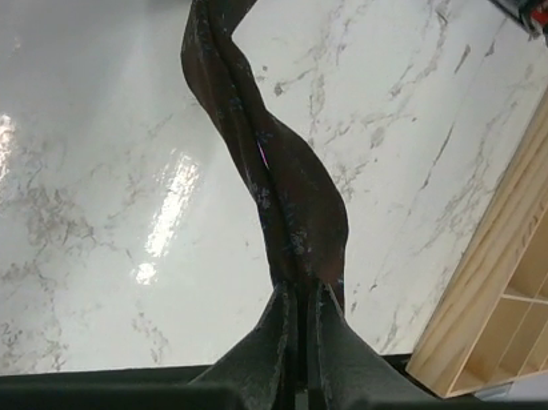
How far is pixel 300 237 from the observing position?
0.482 ft

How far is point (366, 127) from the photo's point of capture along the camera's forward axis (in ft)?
1.061

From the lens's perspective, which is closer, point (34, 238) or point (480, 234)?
point (34, 238)

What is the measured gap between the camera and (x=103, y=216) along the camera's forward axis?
0.759 feet

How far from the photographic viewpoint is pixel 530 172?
18.47 inches

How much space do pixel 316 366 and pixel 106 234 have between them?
17.2 centimetres

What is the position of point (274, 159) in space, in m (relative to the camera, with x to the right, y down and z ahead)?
(0.000, -0.014, 0.157)

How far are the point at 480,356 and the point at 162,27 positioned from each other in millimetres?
493

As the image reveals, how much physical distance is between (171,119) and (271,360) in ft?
0.542

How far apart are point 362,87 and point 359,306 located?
0.594ft

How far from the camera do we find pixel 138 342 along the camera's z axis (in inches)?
10.76

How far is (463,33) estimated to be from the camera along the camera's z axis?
0.351 metres

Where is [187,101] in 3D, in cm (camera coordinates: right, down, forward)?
(-3.8, -4.5, 23.6)

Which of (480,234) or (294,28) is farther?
(480,234)

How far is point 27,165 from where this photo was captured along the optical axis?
203 mm

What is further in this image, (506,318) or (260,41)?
(506,318)

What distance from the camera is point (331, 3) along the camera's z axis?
266mm
